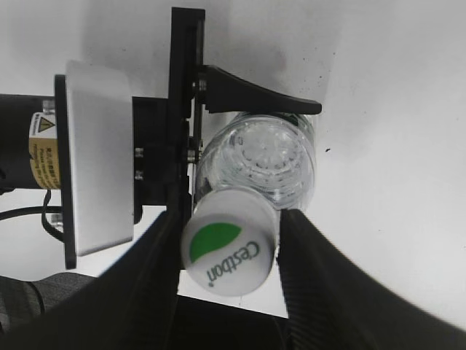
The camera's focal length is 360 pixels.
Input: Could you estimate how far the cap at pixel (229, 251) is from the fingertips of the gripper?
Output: That's about 9 millimetres.
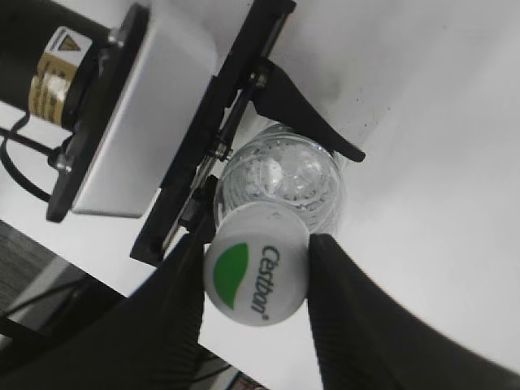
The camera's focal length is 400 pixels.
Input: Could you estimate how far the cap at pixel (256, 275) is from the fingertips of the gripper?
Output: That's about 12 millimetres.
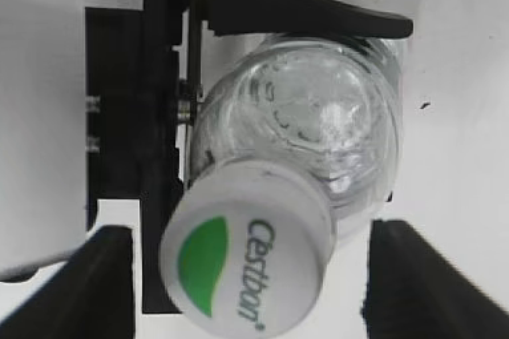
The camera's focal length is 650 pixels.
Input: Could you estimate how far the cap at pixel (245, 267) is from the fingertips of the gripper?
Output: That's about 2 millimetres.
